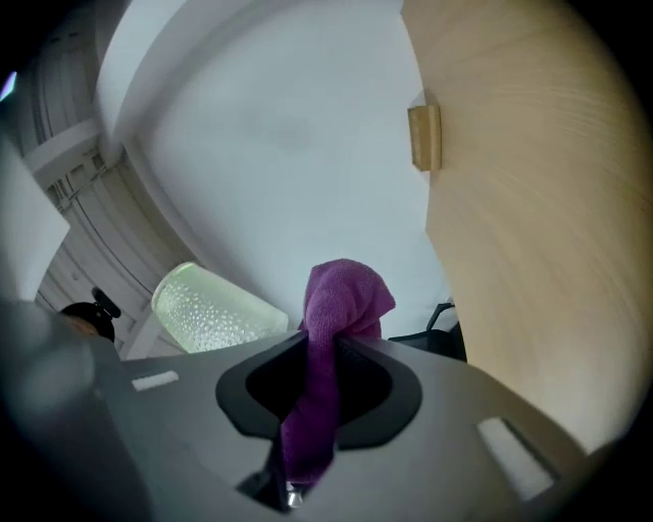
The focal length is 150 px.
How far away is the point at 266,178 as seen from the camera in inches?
27.41

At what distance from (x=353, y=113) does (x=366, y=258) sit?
29.96 inches

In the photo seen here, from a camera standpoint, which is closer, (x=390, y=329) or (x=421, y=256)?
(x=421, y=256)

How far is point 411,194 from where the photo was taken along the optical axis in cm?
62.8

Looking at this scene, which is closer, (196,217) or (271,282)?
(196,217)

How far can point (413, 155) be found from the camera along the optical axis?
1.596 feet

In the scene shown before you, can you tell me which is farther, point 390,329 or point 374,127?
point 390,329

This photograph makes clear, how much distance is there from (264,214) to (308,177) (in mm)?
354

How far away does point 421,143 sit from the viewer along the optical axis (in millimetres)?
392

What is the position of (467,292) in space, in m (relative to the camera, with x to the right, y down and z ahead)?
(0.440, 0.112, 0.374)

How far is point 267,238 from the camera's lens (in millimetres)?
979

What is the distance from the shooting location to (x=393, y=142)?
0.497 m

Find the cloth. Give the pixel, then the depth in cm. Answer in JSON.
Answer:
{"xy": [342, 306], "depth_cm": 10.1}

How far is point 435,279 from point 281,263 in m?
1.150

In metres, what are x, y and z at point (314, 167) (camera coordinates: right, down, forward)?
(-0.049, -0.391, 0.629)

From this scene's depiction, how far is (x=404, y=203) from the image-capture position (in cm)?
66.5

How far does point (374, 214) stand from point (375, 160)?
0.261 meters

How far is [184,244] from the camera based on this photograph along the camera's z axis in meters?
1.020

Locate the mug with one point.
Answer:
(209, 306)
